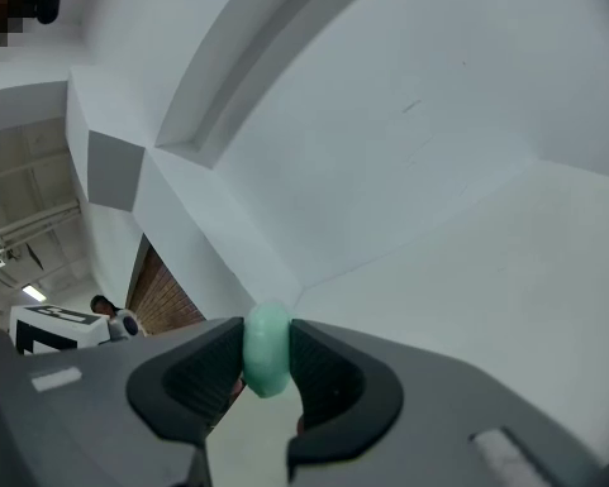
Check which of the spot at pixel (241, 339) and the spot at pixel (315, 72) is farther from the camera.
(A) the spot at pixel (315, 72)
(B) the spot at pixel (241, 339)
A
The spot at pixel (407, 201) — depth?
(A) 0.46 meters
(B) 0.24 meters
A
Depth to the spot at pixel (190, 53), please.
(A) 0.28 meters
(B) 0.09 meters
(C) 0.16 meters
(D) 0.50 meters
A
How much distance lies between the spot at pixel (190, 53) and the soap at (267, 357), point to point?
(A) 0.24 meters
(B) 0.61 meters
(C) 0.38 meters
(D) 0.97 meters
B
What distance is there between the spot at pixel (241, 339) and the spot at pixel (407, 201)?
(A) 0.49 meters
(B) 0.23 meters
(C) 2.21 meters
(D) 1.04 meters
A
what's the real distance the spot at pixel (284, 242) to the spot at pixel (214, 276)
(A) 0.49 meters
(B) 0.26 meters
B
